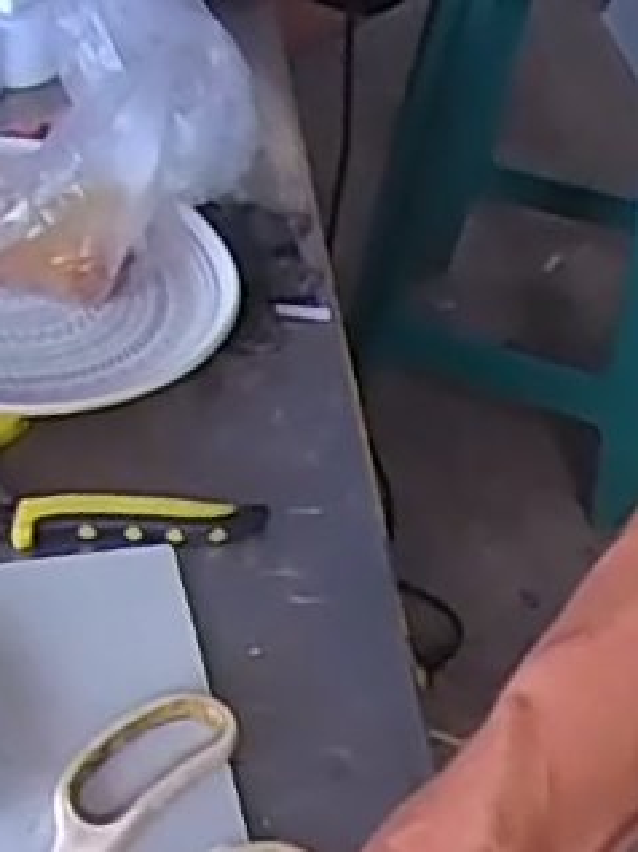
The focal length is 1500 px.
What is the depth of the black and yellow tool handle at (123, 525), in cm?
61.0
